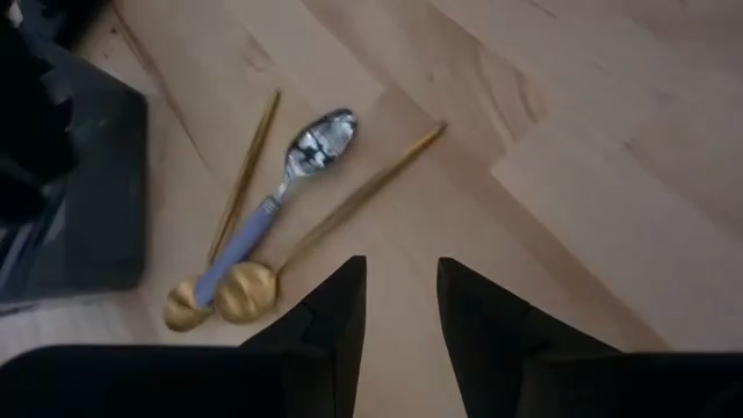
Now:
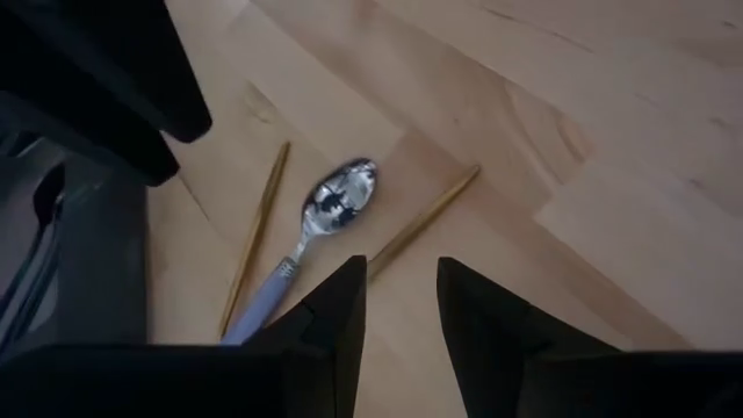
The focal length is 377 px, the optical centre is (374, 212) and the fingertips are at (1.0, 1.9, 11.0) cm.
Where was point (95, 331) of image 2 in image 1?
[99, 255]
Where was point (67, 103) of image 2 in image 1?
[81, 36]
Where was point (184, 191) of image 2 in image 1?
[182, 134]
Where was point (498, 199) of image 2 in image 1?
[460, 151]
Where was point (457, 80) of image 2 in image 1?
[436, 41]
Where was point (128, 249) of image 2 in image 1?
[129, 185]
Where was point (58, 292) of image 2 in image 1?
[66, 217]
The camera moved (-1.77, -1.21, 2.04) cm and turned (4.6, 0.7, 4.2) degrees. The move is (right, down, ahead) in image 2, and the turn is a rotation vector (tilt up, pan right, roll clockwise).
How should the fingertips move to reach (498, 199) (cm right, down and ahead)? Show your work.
Same point in image 1: (460, 151)
Lens distortion: small
With the camera's turn undone = (460, 151) rotated by (-4.6, -0.7, -4.2) degrees = (451, 176)
Disparity in x = 451 - 498 = -47 px
Pixels from centre = 451 - 374 = 77 px
Depth = (focal length · move right - pixels from centre · move ahead) / disparity = (377 · (-1.77) - 77 · 2.04) / (-47) = (-667.29 - 157.08) / (-47) = -824.37 / (-47) = 17.5 cm
Right of the camera = (x - centre x) · depth / focal length = (498 - 374) · 17.5 / 377 = 5.8 cm
Down from the camera = (y - centre y) · depth / focal length = (199 - 212) · 17.5 / 377 = -0.6 cm
Offset = (right, down, depth) - fingertips = (5.8, -0.6, 17.5) - (1.0, 1.9, 11.0) = (4.8, -2.5, 6.5) cm
Between the fingers? no
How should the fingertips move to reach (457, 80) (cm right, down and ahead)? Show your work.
Same point in image 1: (436, 41)
Lens distortion: small
With the camera's turn undone = (436, 41) rotated by (-4.6, -0.7, -4.2) degrees = (418, 73)
Disparity in x = 418 - 457 = -39 px
Pixels from centre = 418 - 374 = 44 px
Depth = (focal length · move right - pixels from centre · move ahead) / disparity = (377 · (-1.77) - 44 · 2.04) / (-39) = (-667.29 - 89.76) / (-39) = -757.05 / (-39) = 19.4 cm
Right of the camera = (x - centre x) · depth / focal length = (457 - 374) · 19.4 / 377 = 4.3 cm
Down from the camera = (y - centre y) · depth / focal length = (80 - 212) · 19.4 / 377 = -6.8 cm
Offset = (right, down, depth) - fingertips = (4.3, -6.8, 19.4) - (1.0, 1.9, 11.0) = (3.3, -8.7, 8.4) cm
Between the fingers? no
